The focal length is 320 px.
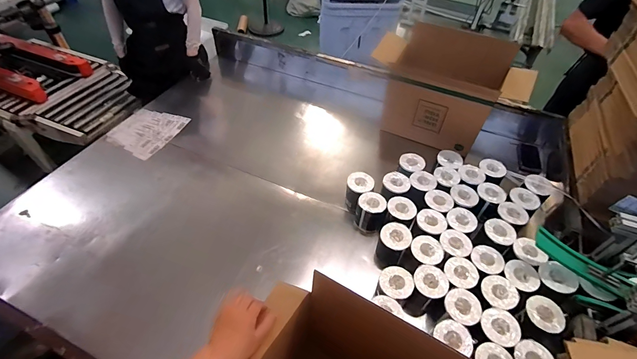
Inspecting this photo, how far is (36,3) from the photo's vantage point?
172.5 cm

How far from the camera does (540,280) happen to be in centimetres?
88.7

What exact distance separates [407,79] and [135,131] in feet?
3.761

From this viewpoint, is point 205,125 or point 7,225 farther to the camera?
point 205,125

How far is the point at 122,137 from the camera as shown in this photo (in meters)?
1.360

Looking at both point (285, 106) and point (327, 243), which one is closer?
point (327, 243)

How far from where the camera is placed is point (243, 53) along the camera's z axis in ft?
6.672

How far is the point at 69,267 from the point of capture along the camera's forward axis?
101.3cm

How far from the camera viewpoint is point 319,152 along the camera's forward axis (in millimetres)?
1334

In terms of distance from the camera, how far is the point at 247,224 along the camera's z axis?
1.131 m

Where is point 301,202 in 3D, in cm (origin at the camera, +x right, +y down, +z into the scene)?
(-6.0, 8.4, 116.0)

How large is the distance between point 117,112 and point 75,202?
0.871 meters

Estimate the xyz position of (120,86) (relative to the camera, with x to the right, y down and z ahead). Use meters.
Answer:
(-1.189, -0.560, 1.930)

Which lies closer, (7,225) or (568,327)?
(568,327)

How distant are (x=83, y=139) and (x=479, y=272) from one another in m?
1.892

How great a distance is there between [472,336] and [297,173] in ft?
2.698

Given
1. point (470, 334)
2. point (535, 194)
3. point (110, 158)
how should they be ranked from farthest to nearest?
1. point (110, 158)
2. point (535, 194)
3. point (470, 334)

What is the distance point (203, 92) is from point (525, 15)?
6.731 ft

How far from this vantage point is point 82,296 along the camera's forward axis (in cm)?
95.2

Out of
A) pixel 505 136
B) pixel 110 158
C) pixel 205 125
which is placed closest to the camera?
pixel 110 158

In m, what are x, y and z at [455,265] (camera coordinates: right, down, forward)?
(0.395, 0.245, 0.923)

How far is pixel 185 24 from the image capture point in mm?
1559

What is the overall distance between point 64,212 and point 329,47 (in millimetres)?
2260
